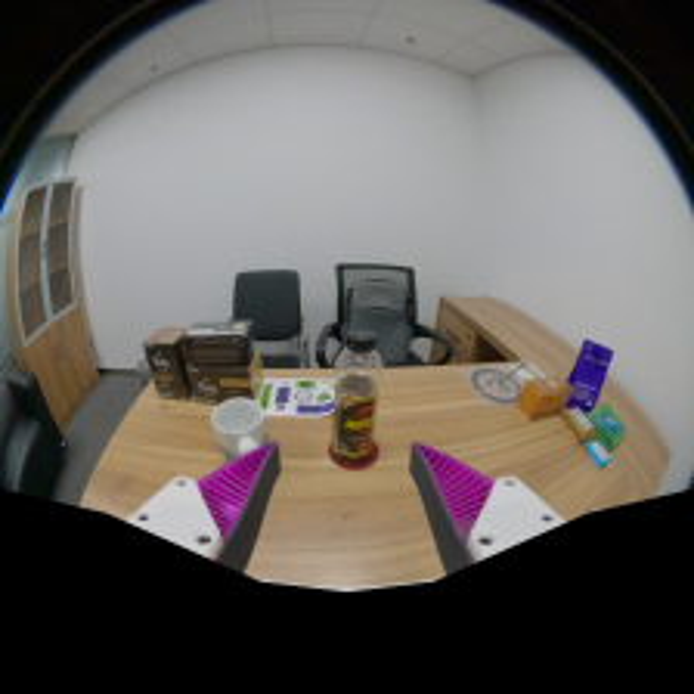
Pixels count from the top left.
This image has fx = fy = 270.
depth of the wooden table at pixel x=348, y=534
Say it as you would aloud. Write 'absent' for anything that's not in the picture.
Twelve inches.

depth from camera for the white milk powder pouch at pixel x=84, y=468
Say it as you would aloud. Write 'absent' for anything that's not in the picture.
absent

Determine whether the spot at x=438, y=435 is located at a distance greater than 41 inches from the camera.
No.

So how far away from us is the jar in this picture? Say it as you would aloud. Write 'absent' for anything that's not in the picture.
Fifteen inches.

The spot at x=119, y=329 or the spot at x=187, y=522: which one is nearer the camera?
The spot at x=187, y=522.

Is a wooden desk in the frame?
Yes.

